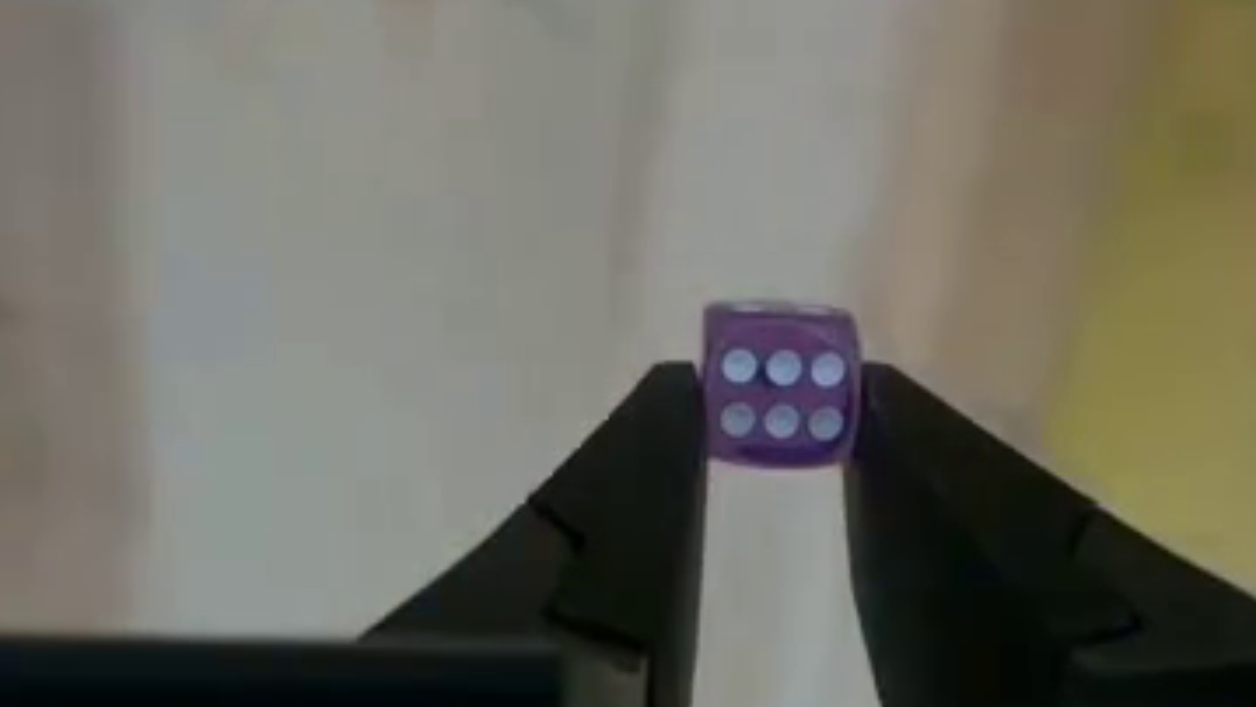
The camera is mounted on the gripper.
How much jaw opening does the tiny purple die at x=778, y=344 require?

1.3 cm

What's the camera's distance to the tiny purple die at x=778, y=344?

10.0 cm

